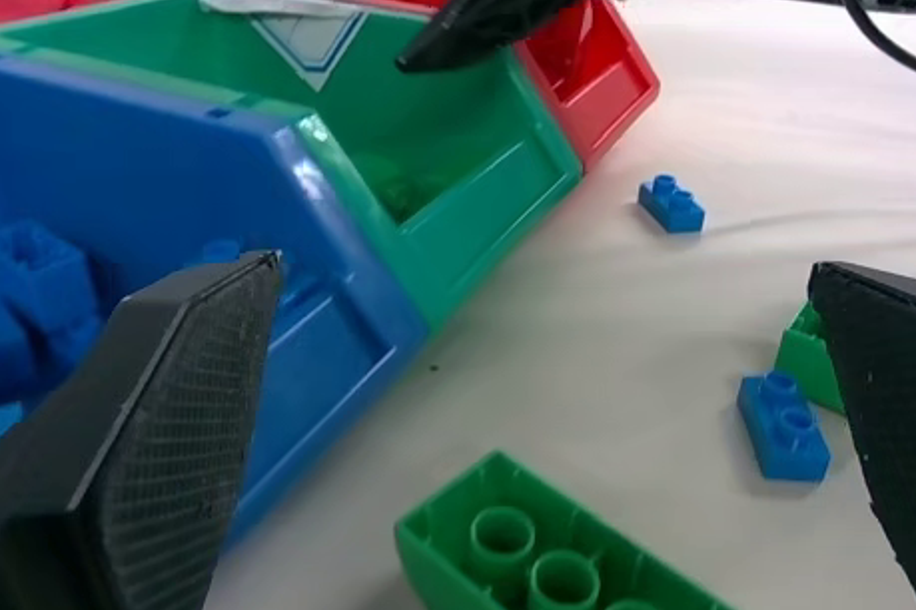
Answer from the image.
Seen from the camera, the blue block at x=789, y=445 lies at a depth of 20.6 centimeters.
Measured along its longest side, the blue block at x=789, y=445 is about 3.0 centimeters.
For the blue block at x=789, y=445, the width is 1.8 centimeters.
